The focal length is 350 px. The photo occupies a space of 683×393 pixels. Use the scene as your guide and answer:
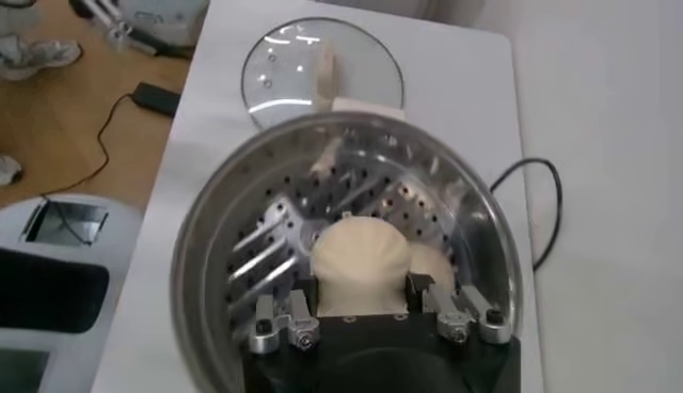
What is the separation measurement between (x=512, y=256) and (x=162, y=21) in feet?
5.398

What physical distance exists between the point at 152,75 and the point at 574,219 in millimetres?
1568

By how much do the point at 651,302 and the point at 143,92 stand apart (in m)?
1.601

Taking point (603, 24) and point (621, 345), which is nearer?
point (621, 345)

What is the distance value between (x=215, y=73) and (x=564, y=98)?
57.2 cm

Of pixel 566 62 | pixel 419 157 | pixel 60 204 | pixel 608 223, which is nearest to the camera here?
pixel 419 157

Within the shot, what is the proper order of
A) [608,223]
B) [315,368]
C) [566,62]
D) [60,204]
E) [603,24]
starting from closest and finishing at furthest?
[315,368], [608,223], [603,24], [566,62], [60,204]

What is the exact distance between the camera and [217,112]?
0.583 meters

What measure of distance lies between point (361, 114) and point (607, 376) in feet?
1.332

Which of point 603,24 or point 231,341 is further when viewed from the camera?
point 603,24

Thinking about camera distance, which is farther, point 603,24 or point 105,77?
point 105,77

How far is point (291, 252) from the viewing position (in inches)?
14.39

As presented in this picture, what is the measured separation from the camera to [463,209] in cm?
36.2

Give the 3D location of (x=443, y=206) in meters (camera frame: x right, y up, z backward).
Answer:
(0.108, -0.004, -0.383)

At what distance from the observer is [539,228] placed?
0.551 m

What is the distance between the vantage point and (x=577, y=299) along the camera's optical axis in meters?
0.458

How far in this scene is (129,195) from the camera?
1.251 meters

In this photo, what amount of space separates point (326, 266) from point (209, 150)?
0.404m

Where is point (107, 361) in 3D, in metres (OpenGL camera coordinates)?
(-0.301, -0.201, -0.442)

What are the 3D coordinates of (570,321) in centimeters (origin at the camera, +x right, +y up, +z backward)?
(30.3, -15.9, -46.6)

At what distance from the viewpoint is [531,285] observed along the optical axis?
552 millimetres

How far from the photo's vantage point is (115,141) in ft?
4.314

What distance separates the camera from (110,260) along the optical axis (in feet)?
3.080
